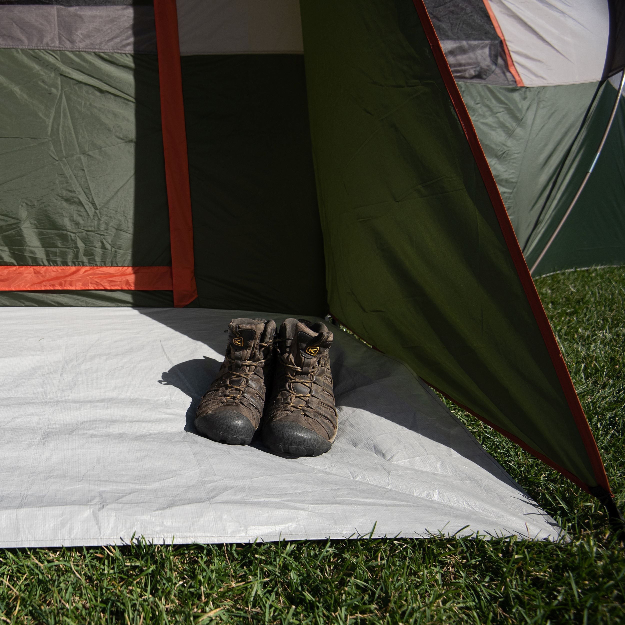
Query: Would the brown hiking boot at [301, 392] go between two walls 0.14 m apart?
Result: yes
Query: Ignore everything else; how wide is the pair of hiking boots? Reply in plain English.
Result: The true width of the pair of hiking boots is 0.23 m.
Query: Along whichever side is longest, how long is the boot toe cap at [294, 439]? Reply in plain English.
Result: Along its longest axis, the boot toe cap at [294, 439] measures 0.11 m.
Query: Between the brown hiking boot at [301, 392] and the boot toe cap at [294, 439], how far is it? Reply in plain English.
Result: The distance from the boot toe cap at [294, 439] to the brown hiking boot at [301, 392] is 0.10 m.
